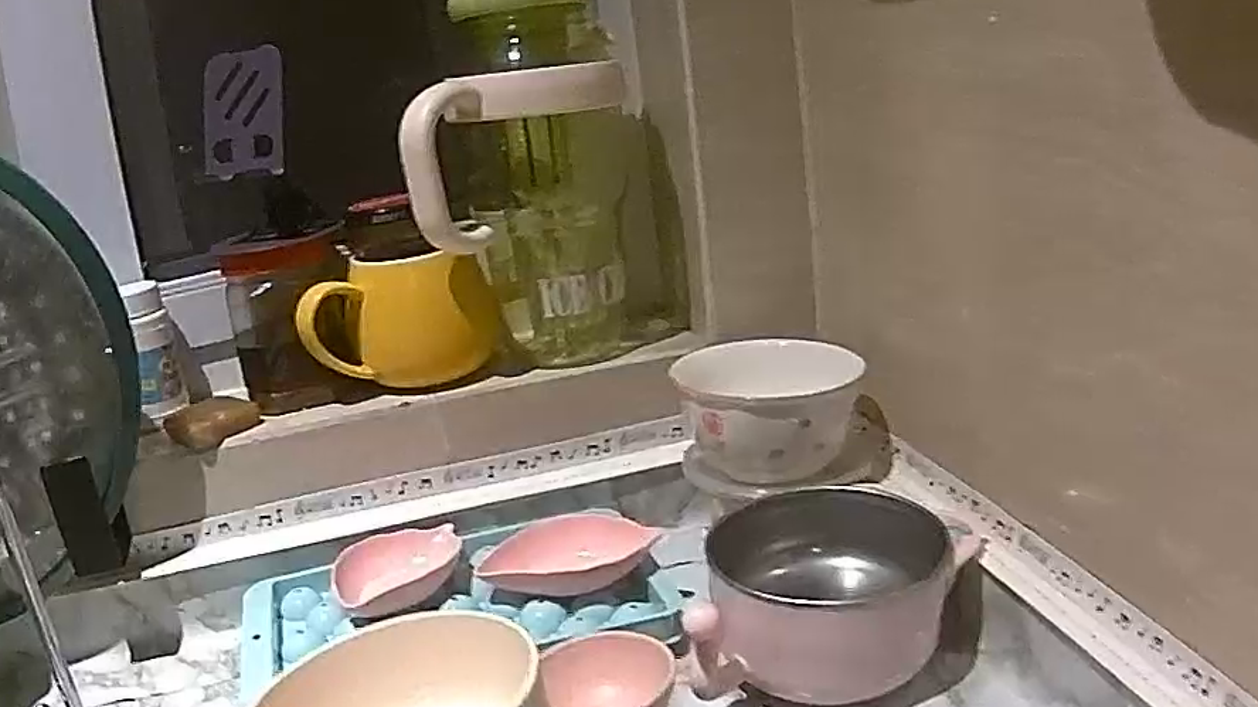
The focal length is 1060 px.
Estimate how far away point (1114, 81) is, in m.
0.345
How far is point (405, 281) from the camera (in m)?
0.615
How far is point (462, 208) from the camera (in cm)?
62.2
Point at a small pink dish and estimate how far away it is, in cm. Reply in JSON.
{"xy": [561, 557], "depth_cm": 58.7}
